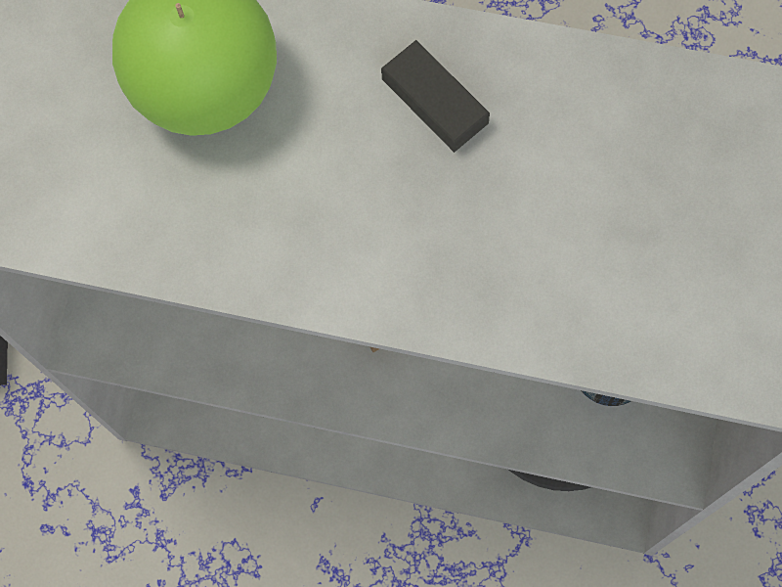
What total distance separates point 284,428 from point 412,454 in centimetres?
11.6

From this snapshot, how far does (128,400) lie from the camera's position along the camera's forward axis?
3.843 ft

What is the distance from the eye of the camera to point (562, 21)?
4.289ft

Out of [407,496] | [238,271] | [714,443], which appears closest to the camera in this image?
[238,271]

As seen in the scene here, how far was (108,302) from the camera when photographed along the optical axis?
955 millimetres

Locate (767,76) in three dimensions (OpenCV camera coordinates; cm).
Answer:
(20.2, -11.6, 71.3)

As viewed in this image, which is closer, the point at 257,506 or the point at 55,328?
the point at 55,328

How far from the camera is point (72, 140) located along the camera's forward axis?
713 millimetres

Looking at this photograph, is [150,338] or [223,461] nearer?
[150,338]

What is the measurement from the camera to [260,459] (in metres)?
1.178

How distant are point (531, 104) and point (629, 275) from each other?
0.108 m

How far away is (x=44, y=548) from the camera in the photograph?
1.167m

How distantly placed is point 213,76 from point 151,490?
613 mm

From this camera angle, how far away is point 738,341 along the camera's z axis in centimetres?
67.0

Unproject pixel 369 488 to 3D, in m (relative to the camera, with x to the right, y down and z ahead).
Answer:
(-0.018, 0.171, 1.168)

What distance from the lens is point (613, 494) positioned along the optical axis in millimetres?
1160

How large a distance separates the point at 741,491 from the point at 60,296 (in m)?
0.479
